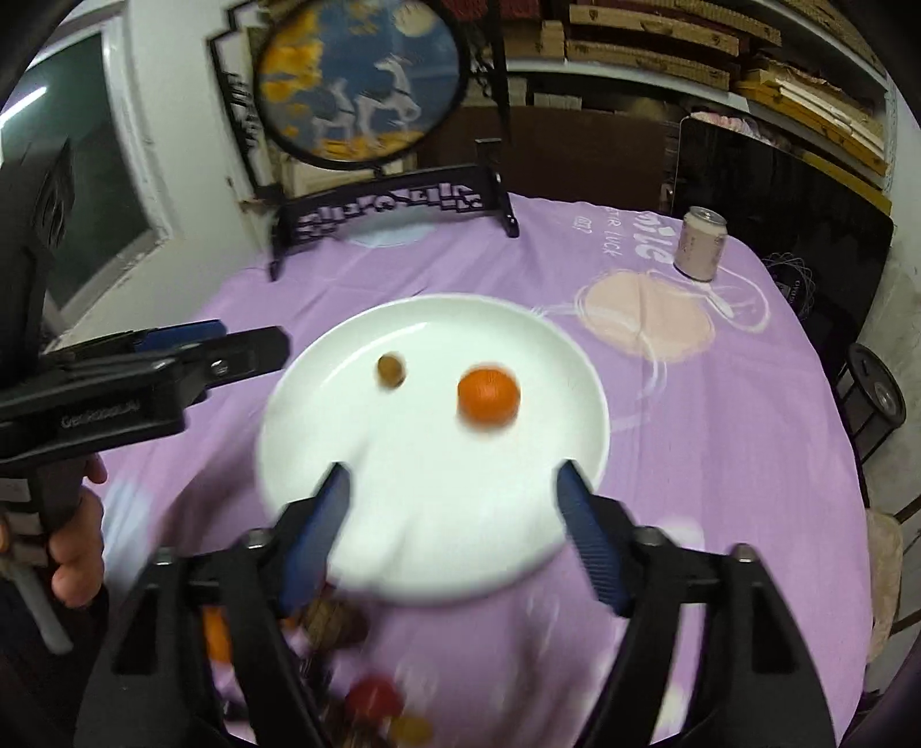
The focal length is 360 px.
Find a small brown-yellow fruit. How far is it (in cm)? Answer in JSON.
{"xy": [392, 369], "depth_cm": 28.8}
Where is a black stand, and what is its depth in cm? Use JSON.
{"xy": [391, 202], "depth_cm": 50.4}
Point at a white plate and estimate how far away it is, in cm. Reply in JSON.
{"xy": [576, 369], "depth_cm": 26.0}
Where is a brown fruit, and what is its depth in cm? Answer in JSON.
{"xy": [334, 625], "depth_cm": 15.6}
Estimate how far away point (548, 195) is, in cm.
103.2
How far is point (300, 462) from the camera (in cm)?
24.6
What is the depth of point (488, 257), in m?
0.447
